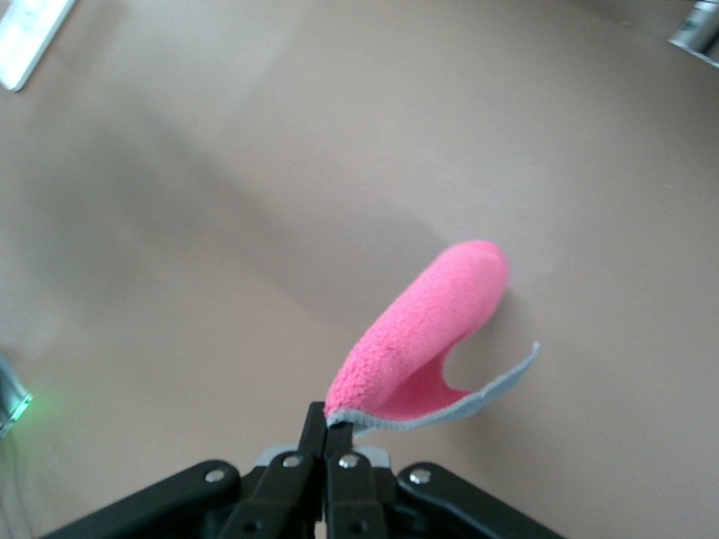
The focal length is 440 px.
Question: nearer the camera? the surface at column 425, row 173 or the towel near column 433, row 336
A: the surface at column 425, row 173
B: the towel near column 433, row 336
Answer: B

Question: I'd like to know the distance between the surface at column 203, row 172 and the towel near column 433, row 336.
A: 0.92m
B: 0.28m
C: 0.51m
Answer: C

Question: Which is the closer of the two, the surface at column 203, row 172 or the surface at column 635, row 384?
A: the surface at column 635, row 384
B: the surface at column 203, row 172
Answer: A

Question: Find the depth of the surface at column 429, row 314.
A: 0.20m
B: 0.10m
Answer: A

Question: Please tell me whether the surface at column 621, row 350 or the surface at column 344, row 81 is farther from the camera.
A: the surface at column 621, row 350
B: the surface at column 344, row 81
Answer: B

